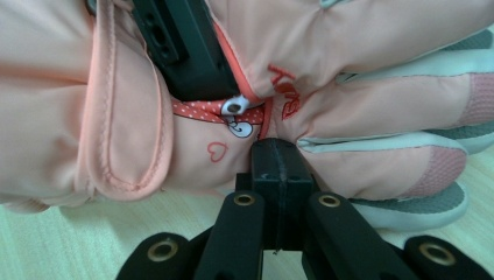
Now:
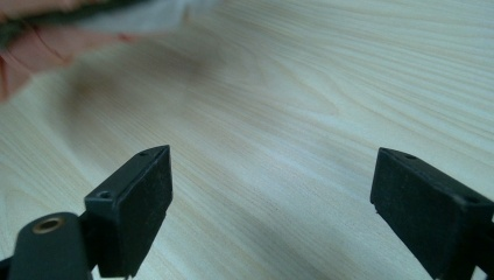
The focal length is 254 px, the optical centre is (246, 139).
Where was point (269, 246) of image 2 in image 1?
out of view
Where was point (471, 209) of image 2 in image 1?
on the gripper
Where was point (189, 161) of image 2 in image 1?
hidden
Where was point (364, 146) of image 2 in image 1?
out of view
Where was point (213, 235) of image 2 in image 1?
out of view
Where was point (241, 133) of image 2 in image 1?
hidden
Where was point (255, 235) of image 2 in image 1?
out of view
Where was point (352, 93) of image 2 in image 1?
out of view
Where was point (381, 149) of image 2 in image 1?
on the gripper
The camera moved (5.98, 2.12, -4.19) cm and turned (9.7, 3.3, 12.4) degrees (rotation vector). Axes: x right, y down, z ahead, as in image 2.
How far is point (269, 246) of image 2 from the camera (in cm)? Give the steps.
Match in image 1: out of view, so can't triangulate
Depth by eye ≈ 12.9 cm
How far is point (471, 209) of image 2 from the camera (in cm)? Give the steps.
Match in image 1: it moves with the camera, so can't triangulate
Depth by eye ≈ 5.9 cm
